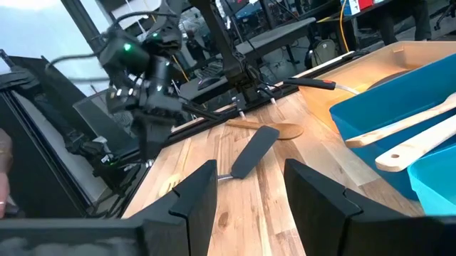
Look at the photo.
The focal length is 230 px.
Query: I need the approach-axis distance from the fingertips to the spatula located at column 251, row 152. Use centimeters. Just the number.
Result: 32.2
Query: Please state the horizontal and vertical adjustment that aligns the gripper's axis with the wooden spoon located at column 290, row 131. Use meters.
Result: right 0.116 / down 0.136
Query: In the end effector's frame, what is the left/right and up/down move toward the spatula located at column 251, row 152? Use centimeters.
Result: right 2.3 / down 15.4
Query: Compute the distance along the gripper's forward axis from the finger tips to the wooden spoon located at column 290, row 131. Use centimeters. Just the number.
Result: 39.2
